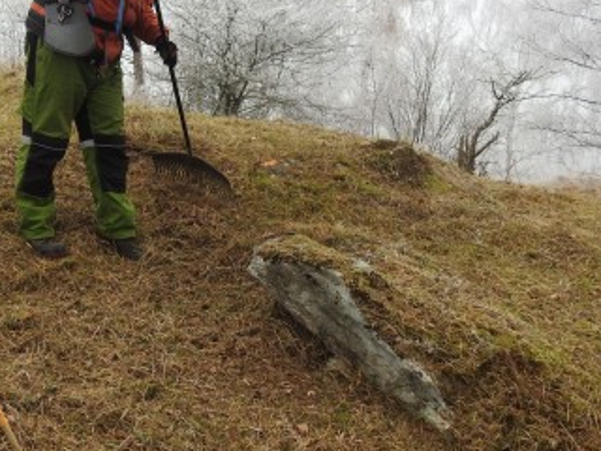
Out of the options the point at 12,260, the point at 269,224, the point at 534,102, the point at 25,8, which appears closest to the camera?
the point at 12,260

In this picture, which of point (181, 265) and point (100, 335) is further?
point (181, 265)

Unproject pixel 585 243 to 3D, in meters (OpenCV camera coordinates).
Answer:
(1.74, 0.10, 4.20)

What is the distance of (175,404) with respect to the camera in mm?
2228

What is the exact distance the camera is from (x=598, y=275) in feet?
12.6

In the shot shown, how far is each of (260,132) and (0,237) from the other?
274cm

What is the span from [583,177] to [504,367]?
781 centimetres

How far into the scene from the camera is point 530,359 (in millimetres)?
2481

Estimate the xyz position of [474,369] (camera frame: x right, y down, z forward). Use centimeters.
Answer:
(61, 51, 239)

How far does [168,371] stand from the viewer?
240cm

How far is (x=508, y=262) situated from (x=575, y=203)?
1.98m

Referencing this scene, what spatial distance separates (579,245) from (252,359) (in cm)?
251

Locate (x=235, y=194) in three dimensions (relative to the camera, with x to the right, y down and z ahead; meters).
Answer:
(-0.42, -0.20, 3.83)

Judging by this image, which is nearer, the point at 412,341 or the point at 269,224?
the point at 412,341

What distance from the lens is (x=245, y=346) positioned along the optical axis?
2.62 m

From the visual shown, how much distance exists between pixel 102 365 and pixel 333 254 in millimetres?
1055

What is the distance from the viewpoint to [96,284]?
2.83 meters

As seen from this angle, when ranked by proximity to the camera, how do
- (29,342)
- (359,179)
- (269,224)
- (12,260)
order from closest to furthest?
(29,342) → (12,260) → (269,224) → (359,179)

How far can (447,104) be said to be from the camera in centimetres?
1208

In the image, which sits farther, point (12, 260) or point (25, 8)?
point (25, 8)

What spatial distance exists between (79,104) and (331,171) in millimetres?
2010

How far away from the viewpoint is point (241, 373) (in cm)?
248

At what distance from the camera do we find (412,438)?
228 centimetres
